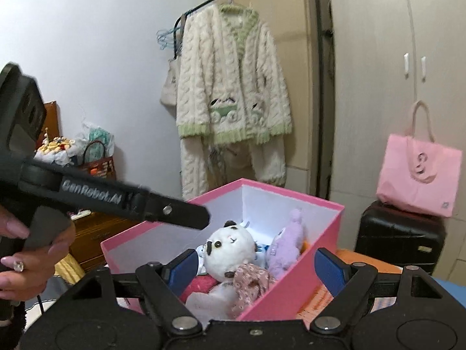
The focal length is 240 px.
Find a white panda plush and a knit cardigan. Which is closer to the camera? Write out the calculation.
White panda plush: at (231, 246), depth ≈ 29.7 cm
Knit cardigan: at (233, 95), depth ≈ 94.4 cm
Depths: 29.7 < 94.4
Answer: white panda plush
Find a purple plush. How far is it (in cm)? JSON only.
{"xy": [284, 252], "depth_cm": 30.5}
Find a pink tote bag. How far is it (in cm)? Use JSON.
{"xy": [419, 177], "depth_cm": 74.0}
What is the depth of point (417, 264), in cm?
72.4
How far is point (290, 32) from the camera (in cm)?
103.1
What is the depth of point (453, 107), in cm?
65.2
